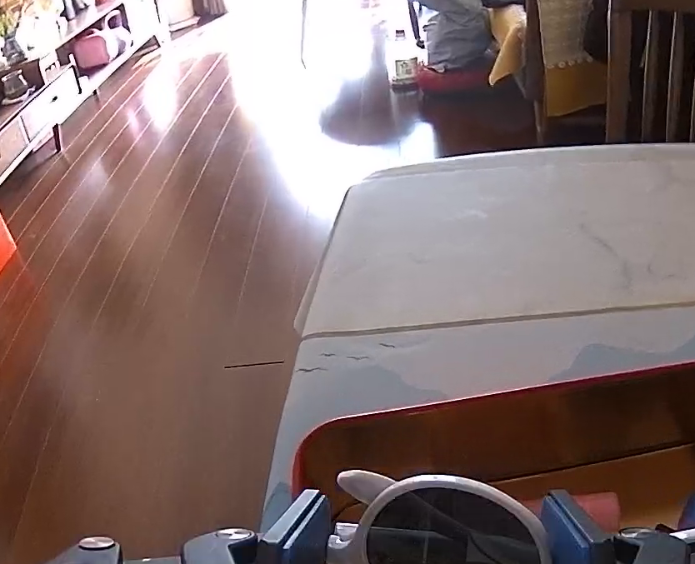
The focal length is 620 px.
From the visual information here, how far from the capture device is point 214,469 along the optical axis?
1195 mm

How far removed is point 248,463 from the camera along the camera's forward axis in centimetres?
119.4

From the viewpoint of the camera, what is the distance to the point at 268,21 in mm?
3934

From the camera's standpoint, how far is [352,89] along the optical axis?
2.702 meters

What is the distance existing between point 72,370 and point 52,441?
0.765 ft

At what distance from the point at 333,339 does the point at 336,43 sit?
10.287 ft

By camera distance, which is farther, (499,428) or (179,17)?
(179,17)

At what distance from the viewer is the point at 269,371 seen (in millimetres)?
1387

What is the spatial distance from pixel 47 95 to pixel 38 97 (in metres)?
0.069

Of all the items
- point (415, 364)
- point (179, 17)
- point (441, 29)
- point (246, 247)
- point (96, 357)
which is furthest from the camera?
point (179, 17)

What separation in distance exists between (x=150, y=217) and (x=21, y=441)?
93.3 centimetres

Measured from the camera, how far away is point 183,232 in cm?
193.1

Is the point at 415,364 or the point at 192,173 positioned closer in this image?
the point at 415,364

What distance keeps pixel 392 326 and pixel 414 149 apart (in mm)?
1891

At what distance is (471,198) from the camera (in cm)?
40.9

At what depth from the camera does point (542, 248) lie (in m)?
0.357

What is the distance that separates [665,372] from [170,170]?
231.0 centimetres

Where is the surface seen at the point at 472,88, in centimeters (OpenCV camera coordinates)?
(47.7, -77.8, 237.9)

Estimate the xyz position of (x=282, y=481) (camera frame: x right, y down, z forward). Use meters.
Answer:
(-0.029, 0.085, 0.259)

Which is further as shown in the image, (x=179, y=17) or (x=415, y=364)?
(x=179, y=17)

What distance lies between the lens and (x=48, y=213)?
2218 millimetres

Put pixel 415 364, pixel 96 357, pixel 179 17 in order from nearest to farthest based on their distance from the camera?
1. pixel 415 364
2. pixel 96 357
3. pixel 179 17

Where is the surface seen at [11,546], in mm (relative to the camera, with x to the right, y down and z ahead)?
(-728, 520, 1094)
